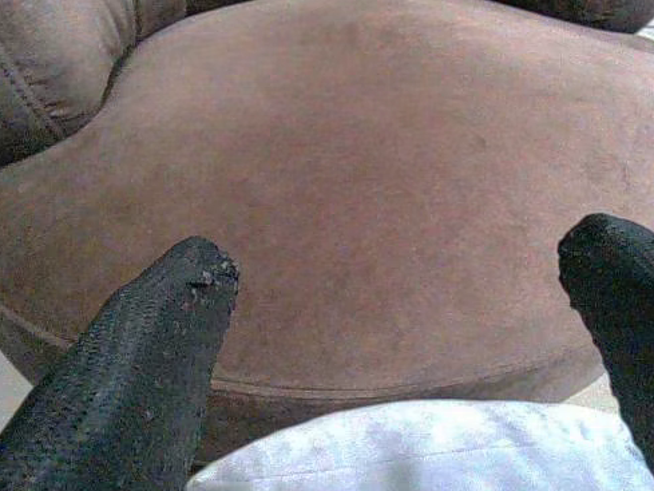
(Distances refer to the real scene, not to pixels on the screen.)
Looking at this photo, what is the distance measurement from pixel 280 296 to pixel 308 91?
0.202 metres

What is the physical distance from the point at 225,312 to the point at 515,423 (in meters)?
0.256

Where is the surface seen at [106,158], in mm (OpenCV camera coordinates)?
(-167, -66, 422)

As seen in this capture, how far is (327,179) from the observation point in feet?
1.290

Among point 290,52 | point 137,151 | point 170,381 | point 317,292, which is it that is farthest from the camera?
point 290,52

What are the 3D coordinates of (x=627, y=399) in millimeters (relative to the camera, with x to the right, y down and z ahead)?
(46, 24, 83)

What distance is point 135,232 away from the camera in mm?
375

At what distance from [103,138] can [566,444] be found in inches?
15.32

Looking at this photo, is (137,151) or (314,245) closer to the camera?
(314,245)

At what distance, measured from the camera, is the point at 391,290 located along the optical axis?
348 mm

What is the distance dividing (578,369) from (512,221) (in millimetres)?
146

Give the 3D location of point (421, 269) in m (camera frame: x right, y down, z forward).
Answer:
(0.062, 0.016, 0.356)

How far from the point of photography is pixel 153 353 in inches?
2.84

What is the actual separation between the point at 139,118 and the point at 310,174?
0.162 meters

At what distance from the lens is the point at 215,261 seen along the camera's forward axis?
0.098 meters

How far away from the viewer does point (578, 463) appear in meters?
0.294

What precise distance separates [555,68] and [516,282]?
0.281 meters

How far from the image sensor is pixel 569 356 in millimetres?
397

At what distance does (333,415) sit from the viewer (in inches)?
12.72

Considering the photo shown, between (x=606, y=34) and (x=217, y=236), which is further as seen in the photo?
(x=606, y=34)

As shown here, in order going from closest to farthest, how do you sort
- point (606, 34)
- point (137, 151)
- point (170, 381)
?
point (170, 381) → point (137, 151) → point (606, 34)

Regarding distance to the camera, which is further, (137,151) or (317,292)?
(137,151)

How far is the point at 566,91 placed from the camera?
0.499m
